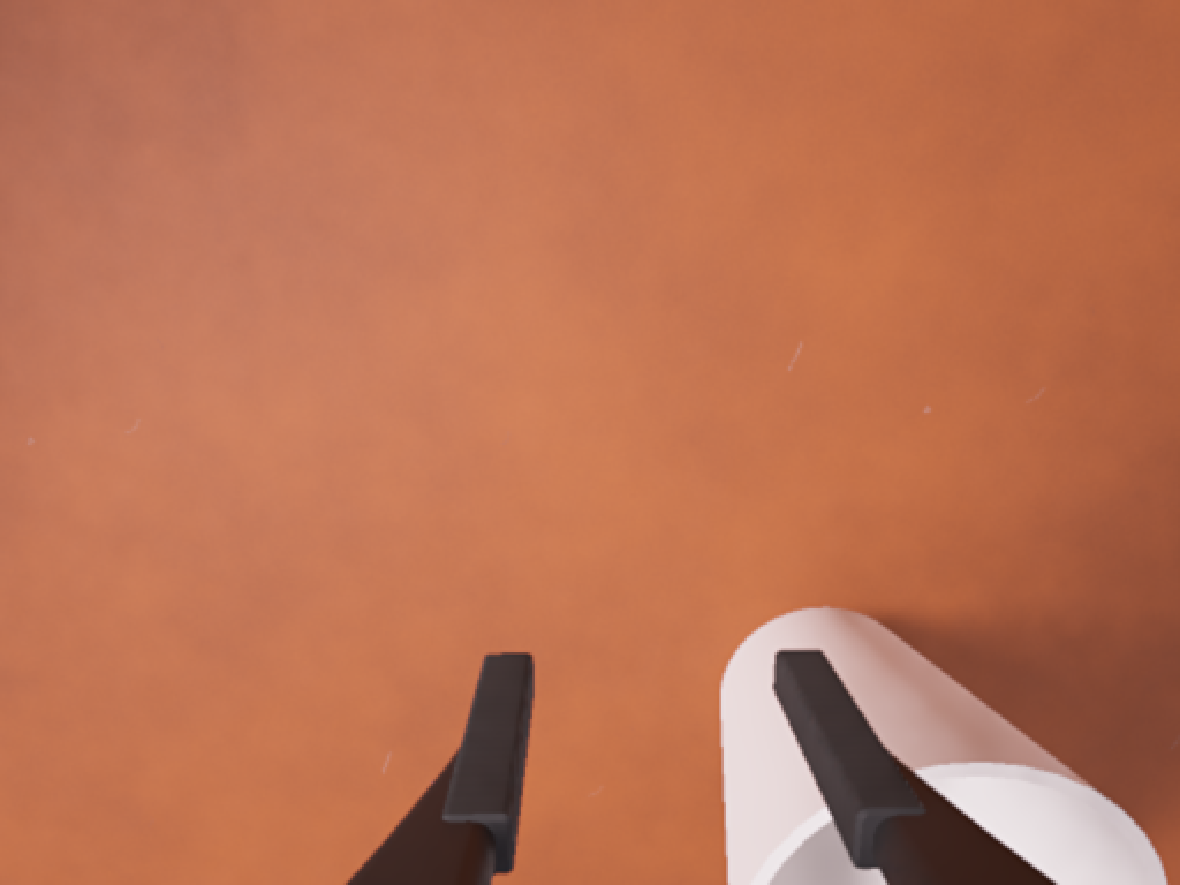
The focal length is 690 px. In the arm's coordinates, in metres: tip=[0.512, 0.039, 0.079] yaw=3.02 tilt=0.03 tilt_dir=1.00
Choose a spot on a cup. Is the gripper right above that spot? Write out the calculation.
Cup: pixel (920, 738)
Where the gripper would land: (623, 476)
Error right in the picture ~ 0.055 m
Error up in the picture ~ -0.032 m
Picture right, in the arm's axes = (cos(yaw), sin(yaw)) = (cos(3.02), sin(3.02)) = (-0.993, 0.121)
Picture up, in the arm's axes = (-sin(yaw), cos(yaw)) = (-0.121, -0.993)
Move = error right * picture right + error up * picture up = 0.055 * (-0.993, 0.121) + (-0.032) * (-0.121, -0.993) = (-0.051, 0.038) m
Target = tip + move = (0.512, 0.039) + (-0.051, 0.038) = (0.461, 0.077) m
Distance to move = sqrt((-0.051)**2 + 0.038**2) = 0.064 m
Lined up (within 0.02 m)? 0.064 >= 0.02, so no
